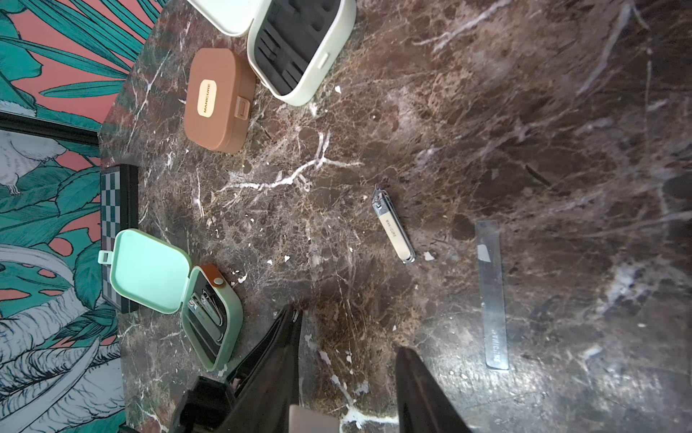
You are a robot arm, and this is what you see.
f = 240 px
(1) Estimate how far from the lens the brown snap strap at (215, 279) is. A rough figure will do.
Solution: Approximately 32 centimetres.
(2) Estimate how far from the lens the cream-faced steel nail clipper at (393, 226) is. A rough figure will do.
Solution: Approximately 18 centimetres.
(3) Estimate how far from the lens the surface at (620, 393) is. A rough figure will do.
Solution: Approximately 13 centimetres.
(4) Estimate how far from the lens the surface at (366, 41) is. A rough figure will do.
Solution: Approximately 21 centimetres.
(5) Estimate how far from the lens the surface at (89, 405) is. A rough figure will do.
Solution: Approximately 57 centimetres.
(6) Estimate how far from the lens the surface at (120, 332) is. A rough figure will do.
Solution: Approximately 58 centimetres.
